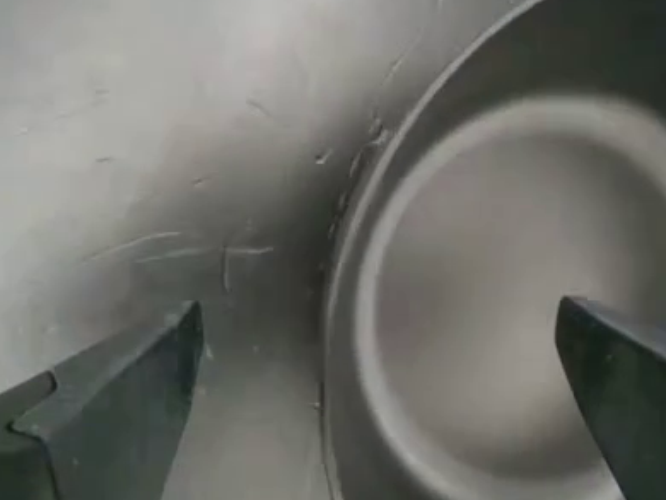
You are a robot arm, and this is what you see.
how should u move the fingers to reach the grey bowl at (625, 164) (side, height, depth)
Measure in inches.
Right by 3.3 inches, then up by 0.6 inches, then forward by 3.0 inches

